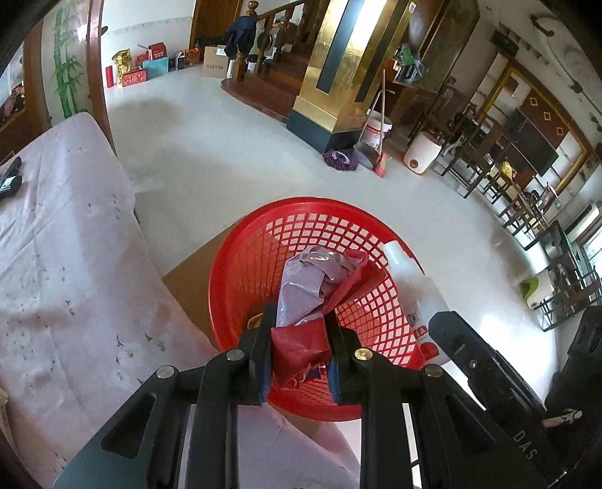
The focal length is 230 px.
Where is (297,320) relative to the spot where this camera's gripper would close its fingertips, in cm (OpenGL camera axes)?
(-0.1, 0.7, 4.1)

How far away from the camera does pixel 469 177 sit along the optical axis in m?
2.59

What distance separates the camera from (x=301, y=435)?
141 millimetres

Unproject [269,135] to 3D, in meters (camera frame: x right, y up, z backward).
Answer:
(-0.258, 0.964, -1.771)

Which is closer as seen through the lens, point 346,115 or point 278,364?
point 278,364

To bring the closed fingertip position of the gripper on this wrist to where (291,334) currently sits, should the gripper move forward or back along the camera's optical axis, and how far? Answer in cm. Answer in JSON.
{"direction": "back", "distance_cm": 4.8}

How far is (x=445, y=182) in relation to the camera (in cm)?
229.0

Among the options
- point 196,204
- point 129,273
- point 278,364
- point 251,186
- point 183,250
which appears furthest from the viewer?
point 251,186

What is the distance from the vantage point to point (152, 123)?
1.58 meters

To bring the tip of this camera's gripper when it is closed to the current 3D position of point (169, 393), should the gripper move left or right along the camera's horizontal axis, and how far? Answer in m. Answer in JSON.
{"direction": "left", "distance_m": 0.039}

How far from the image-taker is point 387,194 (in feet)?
5.69

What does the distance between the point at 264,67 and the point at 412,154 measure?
2.06 metres

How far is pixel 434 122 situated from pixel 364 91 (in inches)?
59.44

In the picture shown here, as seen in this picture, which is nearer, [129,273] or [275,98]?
[129,273]

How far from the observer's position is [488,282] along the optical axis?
5.084 ft

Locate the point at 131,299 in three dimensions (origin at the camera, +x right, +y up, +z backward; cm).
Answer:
(-14.3, -4.2, -15.4)

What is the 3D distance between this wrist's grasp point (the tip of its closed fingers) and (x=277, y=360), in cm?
5.0

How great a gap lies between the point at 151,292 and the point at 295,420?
9.54 inches

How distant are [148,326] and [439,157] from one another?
3462 millimetres

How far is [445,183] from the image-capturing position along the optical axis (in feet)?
7.46

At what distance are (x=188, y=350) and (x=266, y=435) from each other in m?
0.09

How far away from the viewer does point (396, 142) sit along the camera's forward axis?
2.42 meters

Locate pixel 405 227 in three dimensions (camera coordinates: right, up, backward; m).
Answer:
(0.765, 0.171, -1.564)

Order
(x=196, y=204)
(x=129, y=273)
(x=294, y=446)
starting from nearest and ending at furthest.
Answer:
(x=294, y=446) → (x=129, y=273) → (x=196, y=204)

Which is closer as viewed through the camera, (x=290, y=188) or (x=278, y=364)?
(x=278, y=364)

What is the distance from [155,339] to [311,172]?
63.15 inches

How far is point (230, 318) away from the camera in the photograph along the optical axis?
0.16 metres
